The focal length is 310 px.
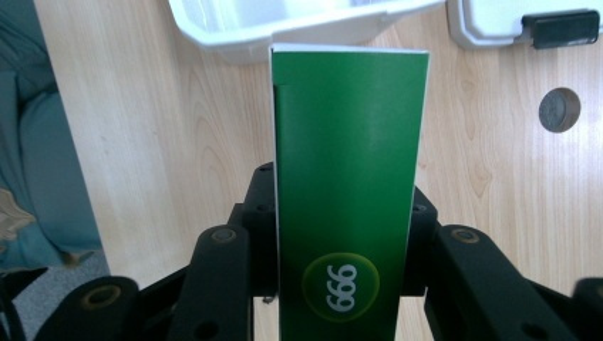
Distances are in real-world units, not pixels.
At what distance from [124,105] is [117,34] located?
6.6 cm

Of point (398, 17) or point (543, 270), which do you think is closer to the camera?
point (398, 17)

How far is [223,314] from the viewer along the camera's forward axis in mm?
52

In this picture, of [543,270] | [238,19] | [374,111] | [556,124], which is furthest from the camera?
[543,270]

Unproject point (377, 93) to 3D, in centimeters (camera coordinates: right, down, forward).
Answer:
(1.6, -1.6, 6.2)

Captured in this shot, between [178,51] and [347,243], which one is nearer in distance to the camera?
[347,243]

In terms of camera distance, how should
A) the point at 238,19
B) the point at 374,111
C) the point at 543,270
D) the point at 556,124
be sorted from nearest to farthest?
1. the point at 374,111
2. the point at 238,19
3. the point at 556,124
4. the point at 543,270

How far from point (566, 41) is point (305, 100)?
0.349 metres

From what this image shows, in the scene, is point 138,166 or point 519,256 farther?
point 519,256

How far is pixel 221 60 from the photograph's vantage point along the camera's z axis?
302 millimetres

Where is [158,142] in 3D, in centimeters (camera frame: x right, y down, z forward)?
(-14.3, -2.9, 31.0)

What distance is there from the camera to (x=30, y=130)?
1.220 ft

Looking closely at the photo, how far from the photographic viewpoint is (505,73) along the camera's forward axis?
0.326 meters

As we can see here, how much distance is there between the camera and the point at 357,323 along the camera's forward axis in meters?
0.080

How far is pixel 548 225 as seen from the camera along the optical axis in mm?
358

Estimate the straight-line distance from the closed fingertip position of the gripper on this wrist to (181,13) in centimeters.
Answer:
13.8

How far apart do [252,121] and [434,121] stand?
0.192m

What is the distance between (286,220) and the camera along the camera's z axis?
72 millimetres

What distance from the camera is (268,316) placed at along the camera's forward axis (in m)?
0.347

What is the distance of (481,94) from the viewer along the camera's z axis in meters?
0.328

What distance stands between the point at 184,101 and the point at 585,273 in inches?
19.83

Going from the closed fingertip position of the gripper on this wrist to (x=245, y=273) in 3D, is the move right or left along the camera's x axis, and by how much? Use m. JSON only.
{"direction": "left", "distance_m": 0.020}

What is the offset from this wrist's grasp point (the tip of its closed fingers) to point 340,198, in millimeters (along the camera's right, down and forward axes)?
(0, -2, -43)

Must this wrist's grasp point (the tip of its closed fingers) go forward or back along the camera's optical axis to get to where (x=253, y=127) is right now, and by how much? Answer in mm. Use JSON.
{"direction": "forward", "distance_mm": 202}

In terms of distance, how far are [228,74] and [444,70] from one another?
0.223 meters

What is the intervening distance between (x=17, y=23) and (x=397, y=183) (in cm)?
51.3

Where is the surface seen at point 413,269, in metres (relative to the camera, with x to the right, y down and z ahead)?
(0.030, 0.026, 0.082)
